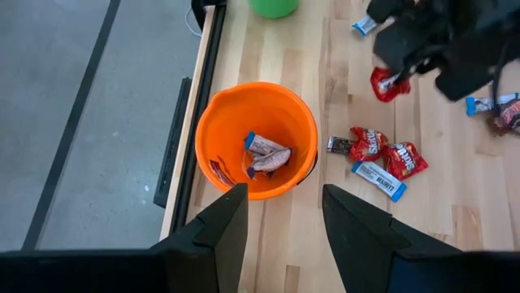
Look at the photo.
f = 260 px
Q1. How wide is the red candy packet at (405, 163), so I know how far to open the claw?
A1. 5.6cm

Q2. Check whether the width of the orange bucket is under 10cm.
A2. no

Q3. I'd like the distance from the camera to the red candy packet at (405, 163).
A3. 44.0cm

